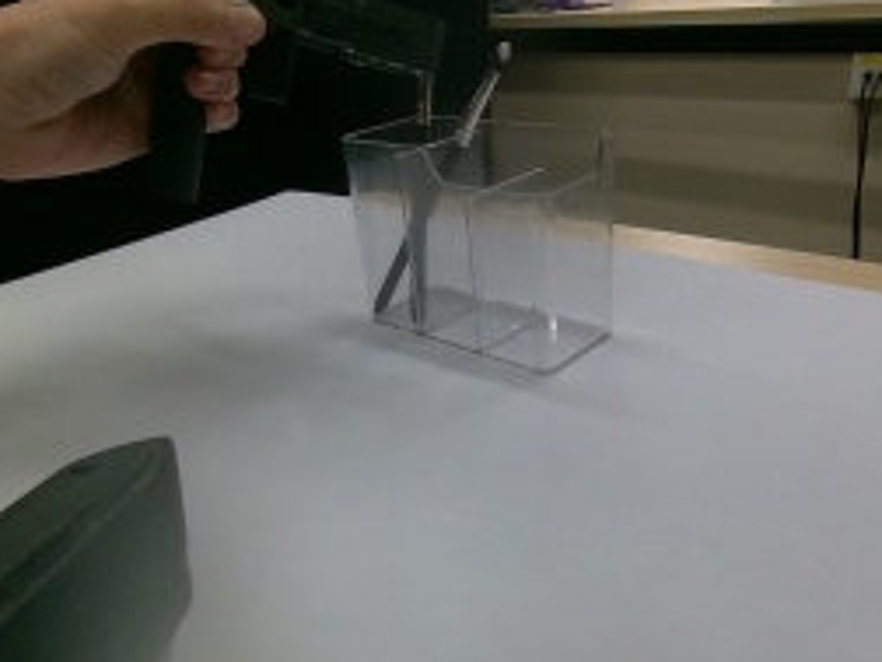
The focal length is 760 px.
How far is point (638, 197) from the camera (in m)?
1.671
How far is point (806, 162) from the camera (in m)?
1.421
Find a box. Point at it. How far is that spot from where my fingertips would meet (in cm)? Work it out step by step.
Where the fingertips would meet: at (545, 457), depth ≈ 11.2 cm
Box: at (484, 239), depth ≈ 34.0 cm
Forward = object depth - fingertip depth = 34.0 - 11.2 = 22.8 cm
Right of the fingertips ≈ -0.9 cm
Down from the fingertips ≈ -8.4 cm
Straight-line distance = √(forward² + right² + down²) = √(22.8² + (-0.9)² + (-8.4)²) = 24.3 cm
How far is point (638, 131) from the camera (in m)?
1.600
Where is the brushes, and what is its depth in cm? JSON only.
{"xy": [435, 187], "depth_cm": 34.5}
